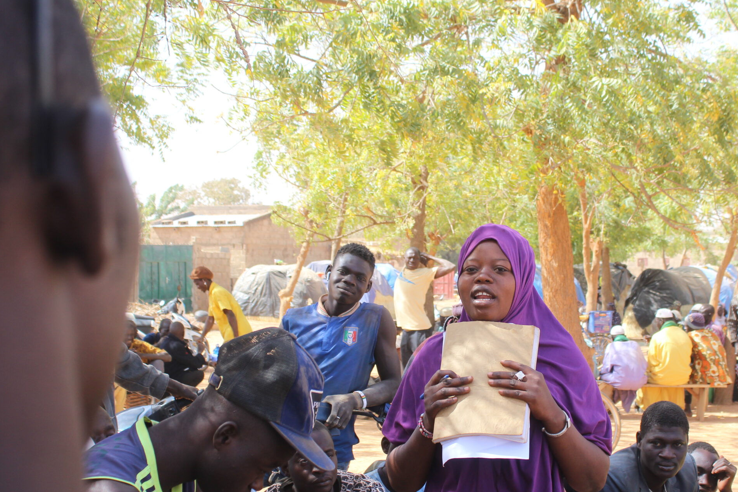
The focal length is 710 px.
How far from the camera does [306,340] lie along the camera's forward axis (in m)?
4.03

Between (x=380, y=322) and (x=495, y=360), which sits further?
(x=380, y=322)

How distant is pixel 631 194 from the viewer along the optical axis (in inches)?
390

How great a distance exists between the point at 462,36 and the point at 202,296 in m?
16.7

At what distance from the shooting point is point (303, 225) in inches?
587

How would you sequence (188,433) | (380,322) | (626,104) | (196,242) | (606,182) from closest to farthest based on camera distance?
(188,433), (380,322), (626,104), (606,182), (196,242)

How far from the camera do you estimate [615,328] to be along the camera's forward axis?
9116mm

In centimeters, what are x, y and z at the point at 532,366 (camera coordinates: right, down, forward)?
(51, 37, 215)

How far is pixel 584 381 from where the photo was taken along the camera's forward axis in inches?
92.9

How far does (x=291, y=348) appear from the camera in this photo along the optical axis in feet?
6.51

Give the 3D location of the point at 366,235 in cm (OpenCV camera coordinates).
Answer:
(-4, -26, 1710)

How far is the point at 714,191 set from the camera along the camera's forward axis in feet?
34.7

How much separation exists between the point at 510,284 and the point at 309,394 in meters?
0.86

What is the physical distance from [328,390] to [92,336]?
3.50m

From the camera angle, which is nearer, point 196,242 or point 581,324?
point 581,324

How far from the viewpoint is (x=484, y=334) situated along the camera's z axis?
2.19 metres

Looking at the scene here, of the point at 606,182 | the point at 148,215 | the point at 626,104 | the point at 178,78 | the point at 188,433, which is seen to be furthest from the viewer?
the point at 148,215

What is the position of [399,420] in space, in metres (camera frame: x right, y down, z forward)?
(0.11, 0.62, 2.49)

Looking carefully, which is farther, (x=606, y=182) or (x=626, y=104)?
(x=606, y=182)

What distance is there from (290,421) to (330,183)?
36.8 ft

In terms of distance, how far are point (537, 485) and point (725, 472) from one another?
7.21 feet

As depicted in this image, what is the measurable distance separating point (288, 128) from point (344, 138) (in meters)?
2.05

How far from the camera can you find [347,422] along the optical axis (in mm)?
3611
